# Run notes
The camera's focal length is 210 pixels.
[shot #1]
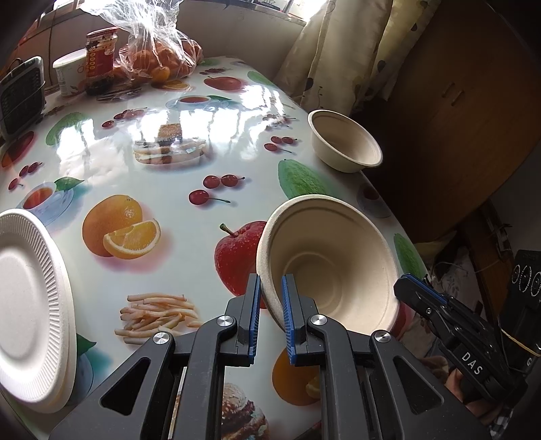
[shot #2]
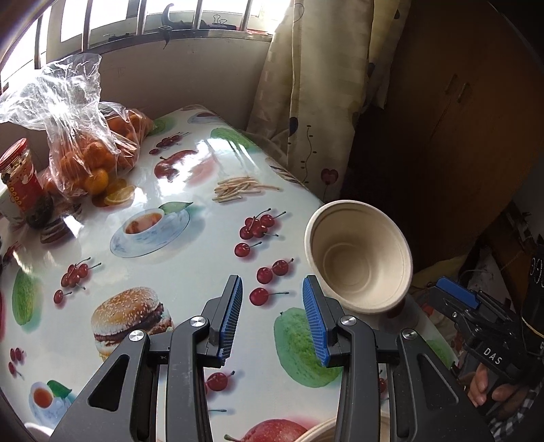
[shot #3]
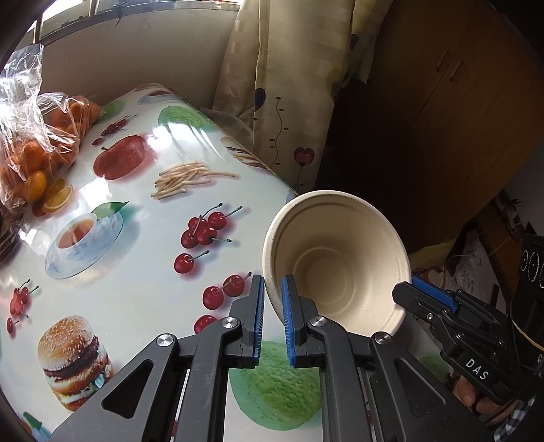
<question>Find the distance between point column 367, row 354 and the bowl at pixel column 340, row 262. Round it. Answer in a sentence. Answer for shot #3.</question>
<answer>Point column 367, row 354 and the bowl at pixel column 340, row 262 sit about 13 centimeters from each other.</answer>
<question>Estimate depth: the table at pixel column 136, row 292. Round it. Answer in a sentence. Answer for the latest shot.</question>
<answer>The image puts the table at pixel column 136, row 292 at a depth of 14 centimeters.</answer>
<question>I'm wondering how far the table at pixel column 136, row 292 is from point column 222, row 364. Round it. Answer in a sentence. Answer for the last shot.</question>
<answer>Point column 222, row 364 and the table at pixel column 136, row 292 are 12 centimeters apart.</answer>
